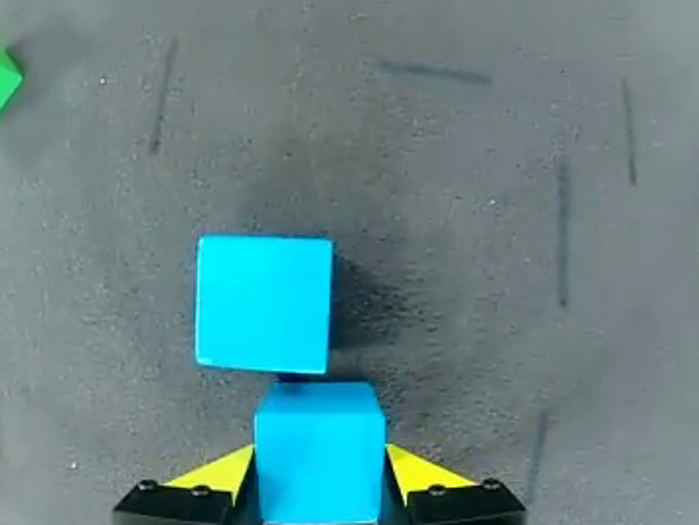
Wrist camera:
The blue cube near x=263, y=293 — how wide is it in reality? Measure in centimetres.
3.0 cm
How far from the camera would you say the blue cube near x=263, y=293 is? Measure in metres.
0.089 m
